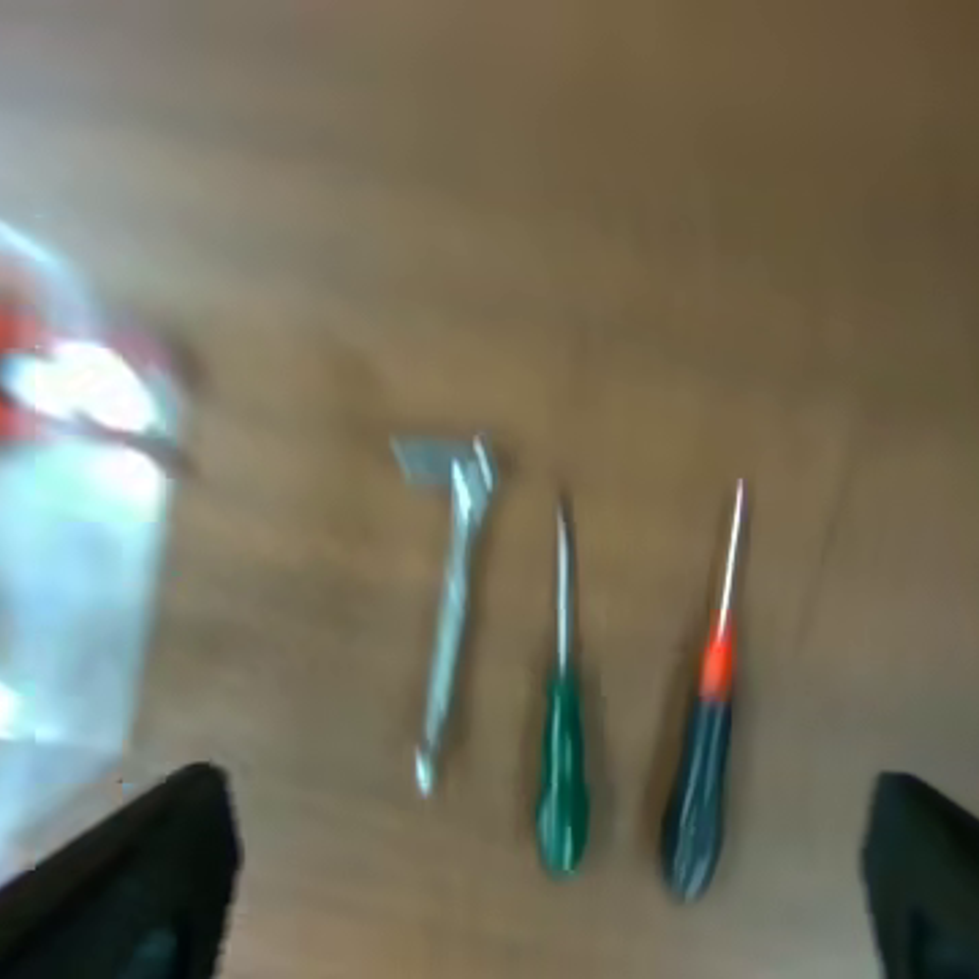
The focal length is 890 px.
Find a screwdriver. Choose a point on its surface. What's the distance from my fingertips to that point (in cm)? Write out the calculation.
Where the fingertips would meet: pixel (546, 810), depth ~ 9.5 cm
Screwdriver: pixel (561, 814), depth ~ 31.2 cm
Forward = object depth - fingertip depth = 31.2 - 9.5 = 21.7 cm
Right of the fingertips ~ 0.5 cm
Down from the fingertips ~ 8.1 cm
Distance = sqrt(forward**2 + right**2 + down**2) = sqrt(21.7**2 + 0.5**2 + 8.1**2) = 23.2 cm
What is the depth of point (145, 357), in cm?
33.3
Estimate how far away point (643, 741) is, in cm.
33.0
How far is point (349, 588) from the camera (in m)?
0.331
